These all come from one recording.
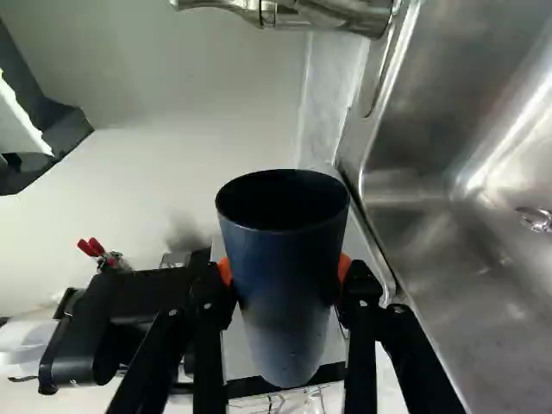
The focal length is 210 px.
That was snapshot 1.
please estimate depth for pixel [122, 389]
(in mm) 82 millimeters
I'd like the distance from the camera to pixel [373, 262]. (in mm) 295 millimeters
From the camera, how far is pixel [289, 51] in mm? 371 millimeters
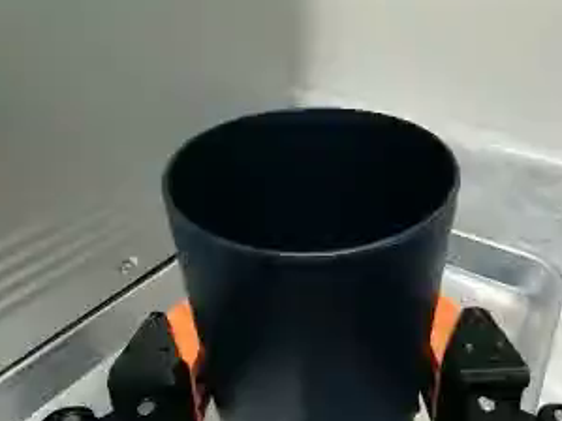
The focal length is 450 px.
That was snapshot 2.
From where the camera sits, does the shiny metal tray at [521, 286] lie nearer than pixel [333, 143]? no
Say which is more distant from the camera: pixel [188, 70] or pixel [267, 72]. pixel [267, 72]
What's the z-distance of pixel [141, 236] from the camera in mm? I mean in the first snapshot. 663 millimeters
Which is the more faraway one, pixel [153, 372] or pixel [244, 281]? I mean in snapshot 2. pixel [153, 372]
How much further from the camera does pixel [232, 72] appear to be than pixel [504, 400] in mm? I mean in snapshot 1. 190 millimeters
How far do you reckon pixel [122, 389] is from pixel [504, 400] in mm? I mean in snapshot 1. 330 millimeters
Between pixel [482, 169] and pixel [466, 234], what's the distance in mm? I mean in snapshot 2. 56 millimeters
